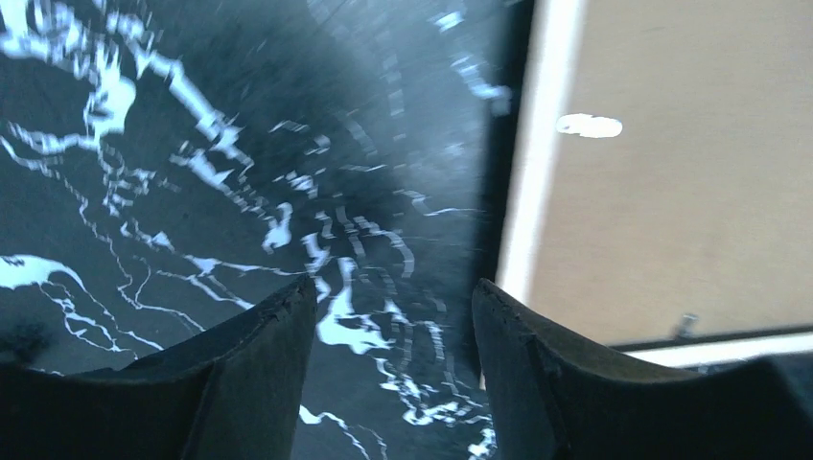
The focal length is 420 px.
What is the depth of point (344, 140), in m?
0.17
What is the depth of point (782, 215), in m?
0.22
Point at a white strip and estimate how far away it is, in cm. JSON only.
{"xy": [554, 50], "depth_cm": 16.3}
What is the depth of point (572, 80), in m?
0.17
